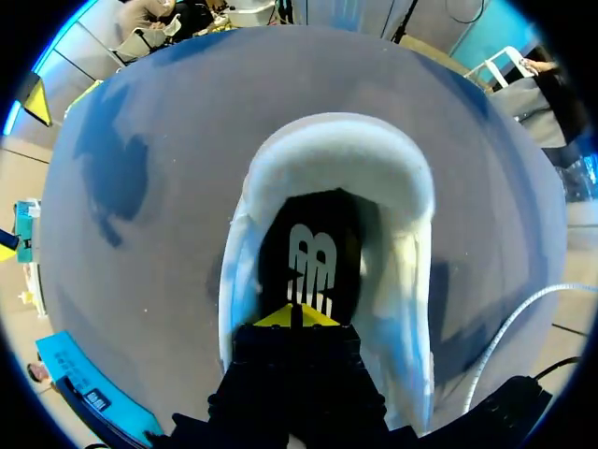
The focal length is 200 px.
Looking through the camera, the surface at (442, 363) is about 13.9 cm away.
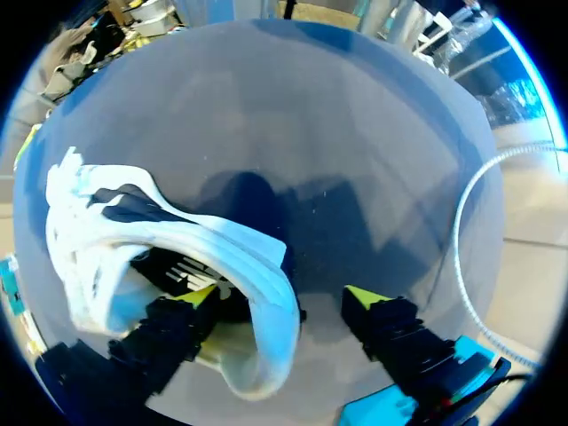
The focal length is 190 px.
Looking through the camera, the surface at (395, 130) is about 18.5 cm away.
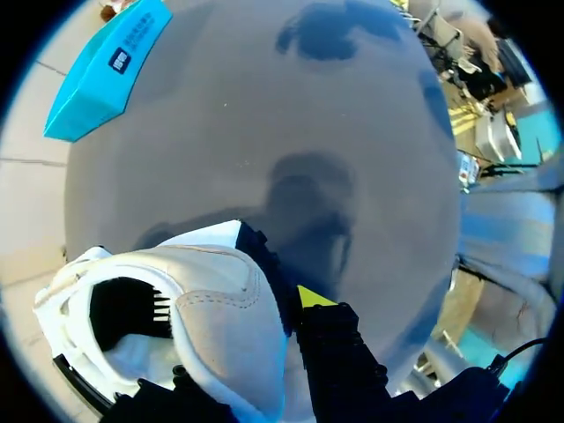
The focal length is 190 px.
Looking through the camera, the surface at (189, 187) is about 23.3 cm away.
